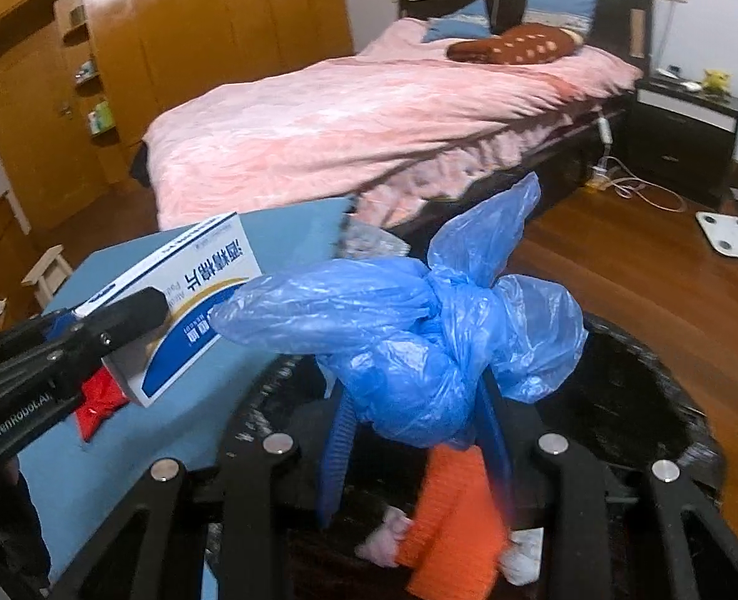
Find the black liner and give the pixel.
[664, 387]
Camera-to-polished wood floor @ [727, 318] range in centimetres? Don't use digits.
seventy-four centimetres
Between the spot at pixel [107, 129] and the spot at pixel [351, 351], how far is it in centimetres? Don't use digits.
three hundred forty-five centimetres
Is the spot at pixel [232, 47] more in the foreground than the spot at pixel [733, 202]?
no
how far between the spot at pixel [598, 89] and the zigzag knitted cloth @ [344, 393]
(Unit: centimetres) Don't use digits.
not visible
